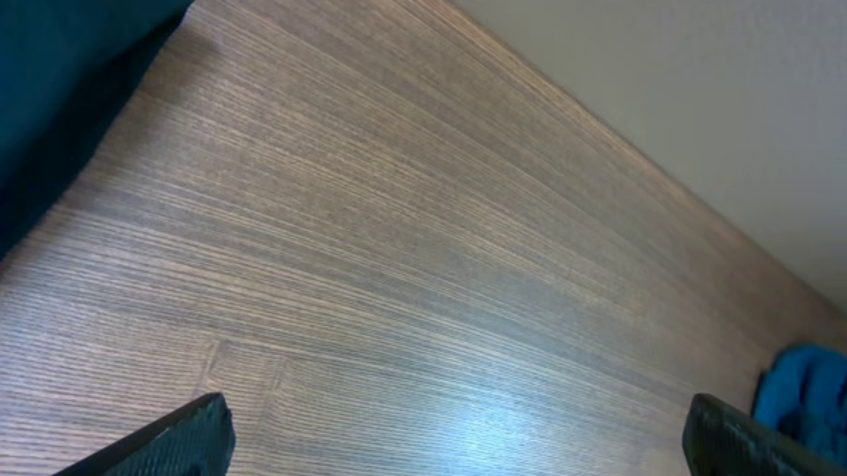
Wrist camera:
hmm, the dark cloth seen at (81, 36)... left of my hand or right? Left.
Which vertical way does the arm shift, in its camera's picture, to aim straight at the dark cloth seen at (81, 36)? Up.
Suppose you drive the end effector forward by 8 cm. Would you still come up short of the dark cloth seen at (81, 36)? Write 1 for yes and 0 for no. 1
